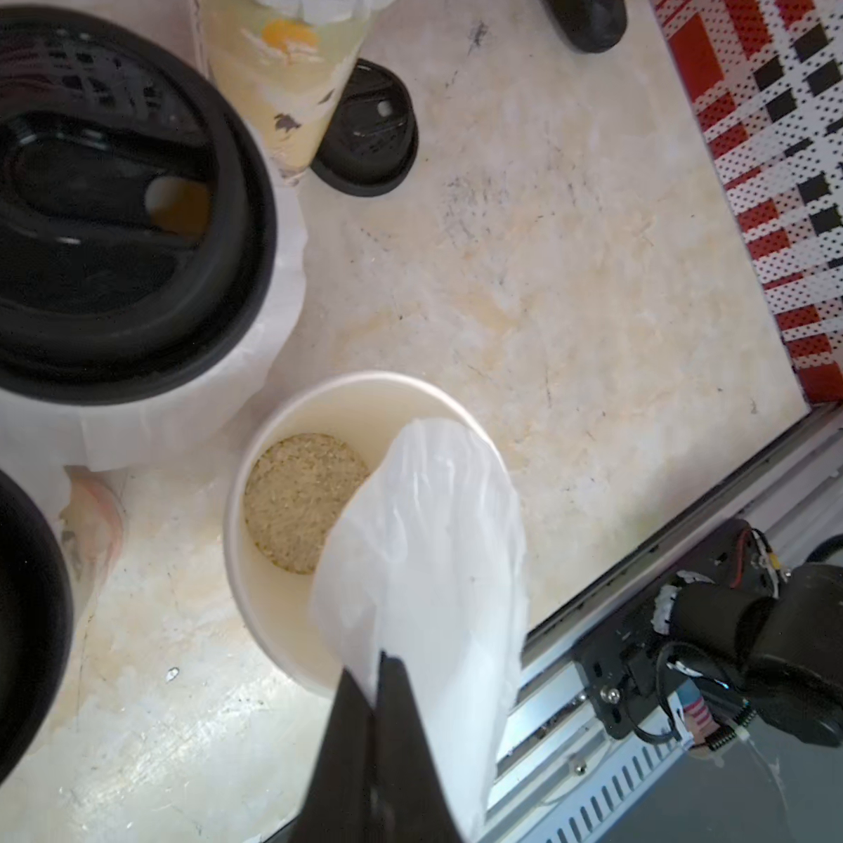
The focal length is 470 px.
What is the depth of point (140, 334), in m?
0.102
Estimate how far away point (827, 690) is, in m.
0.245
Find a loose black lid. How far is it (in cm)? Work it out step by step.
Position in the image: (367, 131)
Edges: (348, 194), (400, 78)
Apparent span = sqrt((400 - 348)^2 + (194 - 78)^2) = 127 px
Physical span ≈ 8.9 cm
Distance from the camera = focal length * physical span / apparent span = 470 * 8.9 / 127 = 32.9 cm
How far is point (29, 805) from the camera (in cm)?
24.0
